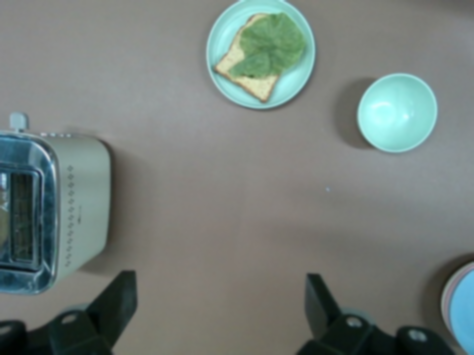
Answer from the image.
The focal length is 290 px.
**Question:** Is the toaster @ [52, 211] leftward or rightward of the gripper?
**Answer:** left

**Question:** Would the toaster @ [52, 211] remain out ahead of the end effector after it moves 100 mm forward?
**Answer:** yes

